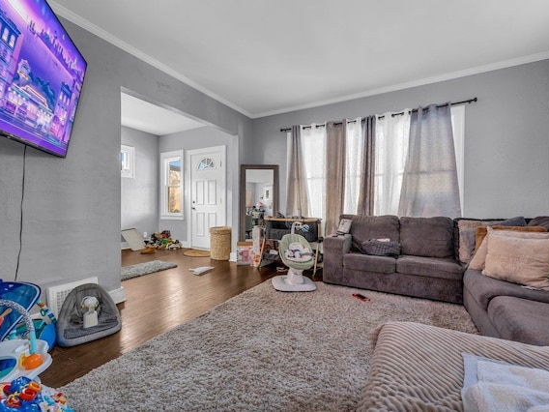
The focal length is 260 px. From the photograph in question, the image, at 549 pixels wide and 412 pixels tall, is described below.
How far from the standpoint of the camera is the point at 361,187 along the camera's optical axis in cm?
360

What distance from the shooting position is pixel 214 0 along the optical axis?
6.67 feet

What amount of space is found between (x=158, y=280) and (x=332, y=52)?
334 cm

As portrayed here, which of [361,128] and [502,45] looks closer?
[502,45]

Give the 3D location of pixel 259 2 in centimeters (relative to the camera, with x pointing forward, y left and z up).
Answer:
(205, 12, 163)

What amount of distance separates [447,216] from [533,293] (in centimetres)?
161

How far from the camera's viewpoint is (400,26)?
2301 mm

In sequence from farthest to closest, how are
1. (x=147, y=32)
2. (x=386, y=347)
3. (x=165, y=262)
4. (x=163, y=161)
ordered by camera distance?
(x=163, y=161)
(x=165, y=262)
(x=147, y=32)
(x=386, y=347)

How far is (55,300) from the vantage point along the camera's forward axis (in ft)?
6.85

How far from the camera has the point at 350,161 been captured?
3747mm

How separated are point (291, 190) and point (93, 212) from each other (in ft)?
8.78

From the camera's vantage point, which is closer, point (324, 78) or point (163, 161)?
point (324, 78)

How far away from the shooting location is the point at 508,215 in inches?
114

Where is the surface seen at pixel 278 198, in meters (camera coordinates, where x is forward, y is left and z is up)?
(4.34, -0.08, 0.12)

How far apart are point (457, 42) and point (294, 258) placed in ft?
9.09

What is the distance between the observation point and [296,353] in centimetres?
164

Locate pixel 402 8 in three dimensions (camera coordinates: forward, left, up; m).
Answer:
(2.08, -1.05, 1.61)

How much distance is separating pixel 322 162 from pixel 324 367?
2981mm

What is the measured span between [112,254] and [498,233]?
11.4 feet

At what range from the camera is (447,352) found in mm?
897

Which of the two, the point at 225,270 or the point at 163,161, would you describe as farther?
the point at 163,161

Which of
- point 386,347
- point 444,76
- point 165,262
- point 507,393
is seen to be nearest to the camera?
point 507,393

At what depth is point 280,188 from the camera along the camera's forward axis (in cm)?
434
